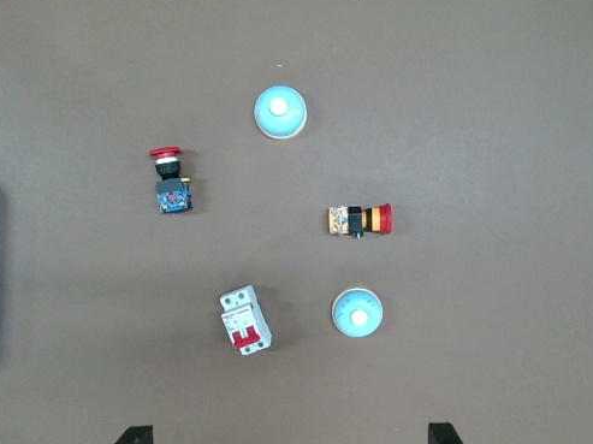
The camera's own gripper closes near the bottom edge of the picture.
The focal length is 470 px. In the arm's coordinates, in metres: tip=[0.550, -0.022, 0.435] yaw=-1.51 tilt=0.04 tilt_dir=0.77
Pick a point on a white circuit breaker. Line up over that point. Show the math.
White circuit breaker: pixel (248, 330)
Going straight down, the gripper lands at: (319, 281)
Offset right in the image ≈ -0.082 m
Offset up in the image ≈ -0.049 m
Image right, in the arm's axes = (cos(yaw), sin(yaw)) = (cos(-1.51), sin(-1.51)) = (0.061, -0.998)
Image up, in the arm's axes = (-sin(yaw), cos(yaw)) = (0.998, 0.061)
Move = offset right · image right + offset up · image up = -0.082 · (0.061, -0.998) + (-0.049) · (0.998, 0.061) = (-0.054, 0.079) m
Target = tip + move = (0.550, -0.022) + (-0.054, 0.079) = (0.496, 0.057) m
Distance to move = √((-0.054)² + 0.079²) = 0.096 m
Lined up before the move (within 0.02 m)? 0.096 ≥ 0.02, so no
